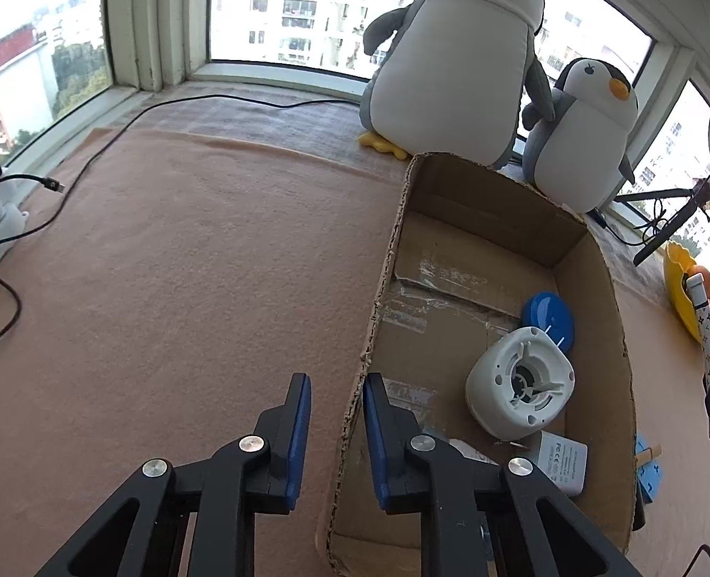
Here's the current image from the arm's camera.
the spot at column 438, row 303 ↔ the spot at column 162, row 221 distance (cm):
21
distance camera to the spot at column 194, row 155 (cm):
27
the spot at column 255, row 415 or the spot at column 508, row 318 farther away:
spot at column 508, row 318
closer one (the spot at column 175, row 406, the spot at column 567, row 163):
spot at column 175, row 406
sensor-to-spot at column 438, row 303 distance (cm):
21
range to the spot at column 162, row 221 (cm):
21
